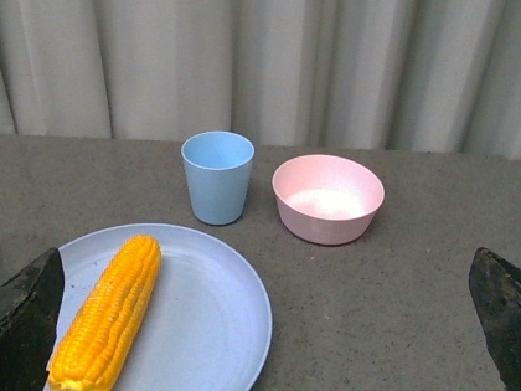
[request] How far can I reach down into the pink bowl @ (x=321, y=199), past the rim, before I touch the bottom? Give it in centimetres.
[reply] 4.3
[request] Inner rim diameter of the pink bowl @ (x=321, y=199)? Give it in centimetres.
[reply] 11.1
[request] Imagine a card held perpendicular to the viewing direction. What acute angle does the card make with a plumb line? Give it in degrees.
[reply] 36
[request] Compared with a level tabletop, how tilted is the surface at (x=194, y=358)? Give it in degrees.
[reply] 2
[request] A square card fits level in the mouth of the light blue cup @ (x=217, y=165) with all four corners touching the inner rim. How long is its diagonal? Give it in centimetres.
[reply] 7.0
